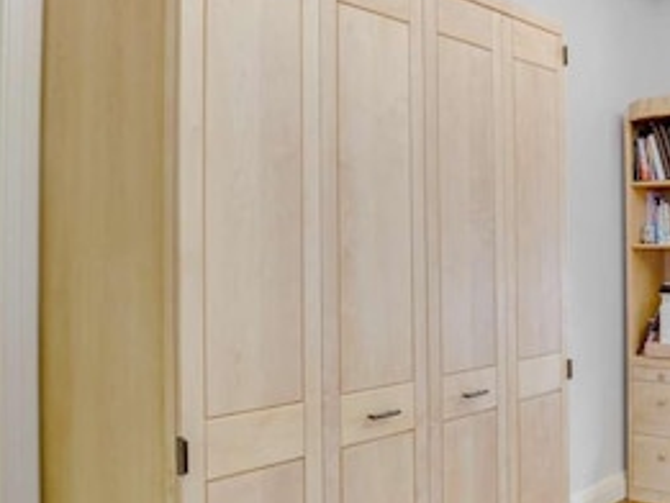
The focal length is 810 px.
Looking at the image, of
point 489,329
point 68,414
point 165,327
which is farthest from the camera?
point 489,329

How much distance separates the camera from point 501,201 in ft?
8.04

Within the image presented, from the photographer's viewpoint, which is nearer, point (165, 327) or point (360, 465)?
point (165, 327)

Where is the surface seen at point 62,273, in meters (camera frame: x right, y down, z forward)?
(-0.64, 0.05, 2.01)

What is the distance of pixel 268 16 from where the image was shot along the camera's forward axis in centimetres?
182

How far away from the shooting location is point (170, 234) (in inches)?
65.4

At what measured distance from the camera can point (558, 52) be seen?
2.74m

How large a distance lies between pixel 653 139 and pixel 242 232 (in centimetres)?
317

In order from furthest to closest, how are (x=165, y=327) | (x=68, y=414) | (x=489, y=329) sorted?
(x=489, y=329) > (x=68, y=414) > (x=165, y=327)

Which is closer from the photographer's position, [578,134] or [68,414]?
[68,414]

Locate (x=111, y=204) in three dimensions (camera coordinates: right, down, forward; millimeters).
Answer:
(-481, -106, 1832)

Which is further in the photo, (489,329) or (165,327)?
(489,329)

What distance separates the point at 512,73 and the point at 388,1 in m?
0.59

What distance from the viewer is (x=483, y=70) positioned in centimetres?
240

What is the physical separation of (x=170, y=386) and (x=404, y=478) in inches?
30.0

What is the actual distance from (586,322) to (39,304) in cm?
288

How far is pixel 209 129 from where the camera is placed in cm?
170

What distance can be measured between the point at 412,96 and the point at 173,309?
0.91 meters

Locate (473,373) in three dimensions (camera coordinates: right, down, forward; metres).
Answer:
(0.41, 0.36, 2.34)

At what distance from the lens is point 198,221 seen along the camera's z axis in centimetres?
168

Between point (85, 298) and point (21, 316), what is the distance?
0.80ft

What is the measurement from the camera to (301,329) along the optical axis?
188 cm

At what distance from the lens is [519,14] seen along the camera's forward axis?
255cm
